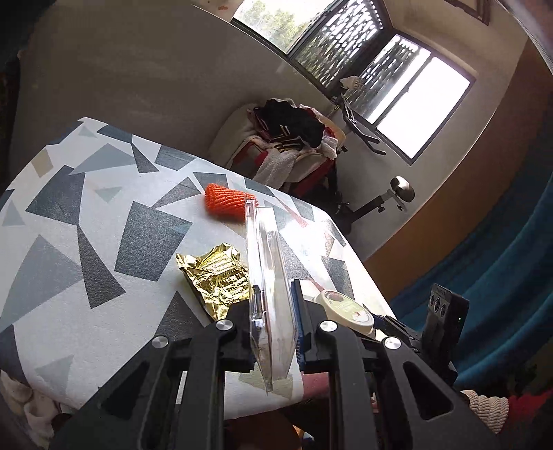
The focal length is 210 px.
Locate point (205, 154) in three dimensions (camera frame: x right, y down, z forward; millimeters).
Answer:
(-468, -507, 1313)

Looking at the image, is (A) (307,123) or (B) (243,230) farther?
(A) (307,123)

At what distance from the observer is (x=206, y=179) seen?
1.649ft

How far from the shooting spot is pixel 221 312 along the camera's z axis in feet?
0.838

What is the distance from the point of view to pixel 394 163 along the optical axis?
1449 mm

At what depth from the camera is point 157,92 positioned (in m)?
0.794

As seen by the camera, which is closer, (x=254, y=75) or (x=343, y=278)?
(x=343, y=278)

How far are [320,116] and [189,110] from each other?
0.788 m

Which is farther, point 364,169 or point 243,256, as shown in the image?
point 364,169

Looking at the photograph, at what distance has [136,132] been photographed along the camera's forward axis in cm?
88.9

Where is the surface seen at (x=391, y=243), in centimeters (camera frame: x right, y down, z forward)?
(65.0, 7.5, 105.7)

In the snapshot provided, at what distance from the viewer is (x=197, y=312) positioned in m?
0.258

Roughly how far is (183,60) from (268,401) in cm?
126.4

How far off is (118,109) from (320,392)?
1.297m

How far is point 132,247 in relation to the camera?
259 millimetres

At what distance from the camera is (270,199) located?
633 millimetres

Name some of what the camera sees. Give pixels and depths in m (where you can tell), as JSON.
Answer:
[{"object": "flat clear plastic package", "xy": [268, 277]}, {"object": "orange foam net", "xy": [224, 201]}, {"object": "crumpled gold wrapper", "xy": [217, 277], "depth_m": 0.287}, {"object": "tub", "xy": [345, 308], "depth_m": 0.234}, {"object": "exercise bike", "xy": [373, 204], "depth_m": 1.362}]

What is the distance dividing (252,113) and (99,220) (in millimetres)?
1119
